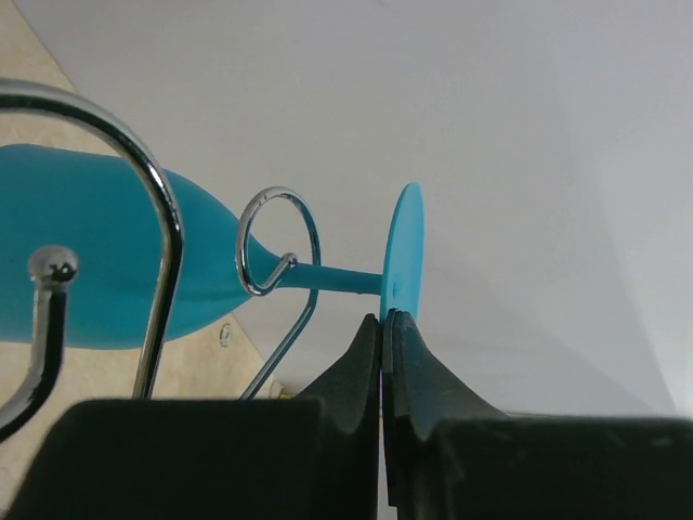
1. Figure out the depth difference between the point at [511, 398] and the closer point at [610, 241]
Report lengths in centimetres. Return JSON.
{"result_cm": 45.1}
